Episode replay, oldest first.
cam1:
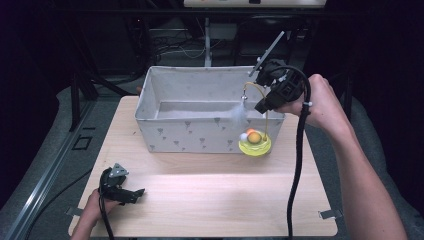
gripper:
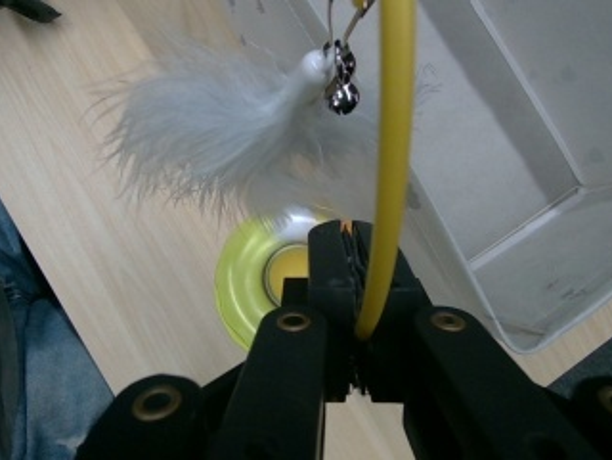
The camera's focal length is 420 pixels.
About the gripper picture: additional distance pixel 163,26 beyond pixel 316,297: 35.8 cm
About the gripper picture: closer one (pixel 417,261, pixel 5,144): Pixel 417,261
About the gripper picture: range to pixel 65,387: 41.0 cm
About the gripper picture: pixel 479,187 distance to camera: 46.2 cm
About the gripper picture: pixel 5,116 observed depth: 41.2 cm
